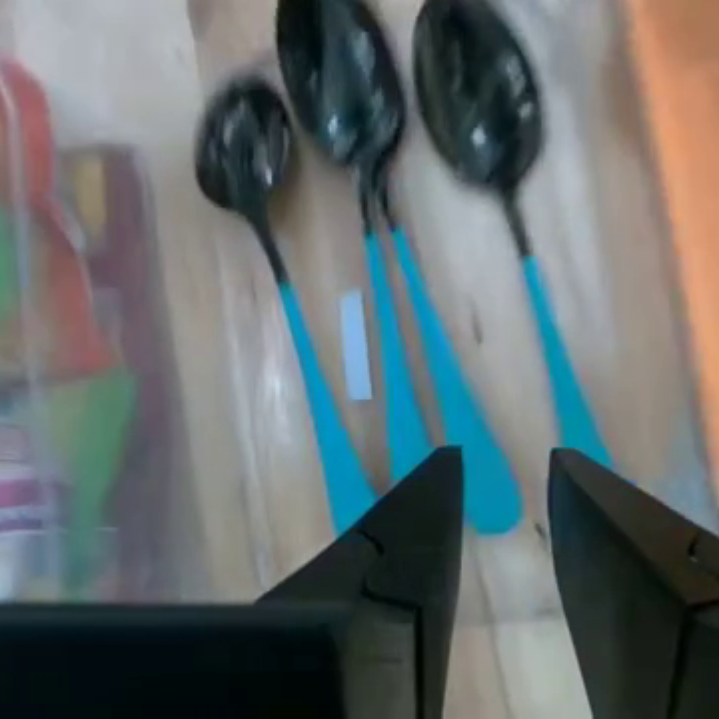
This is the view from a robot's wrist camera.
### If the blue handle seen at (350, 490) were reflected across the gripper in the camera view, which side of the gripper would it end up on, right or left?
right

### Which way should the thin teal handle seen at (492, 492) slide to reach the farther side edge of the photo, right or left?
left

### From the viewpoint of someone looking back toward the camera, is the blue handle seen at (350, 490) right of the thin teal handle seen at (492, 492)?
yes

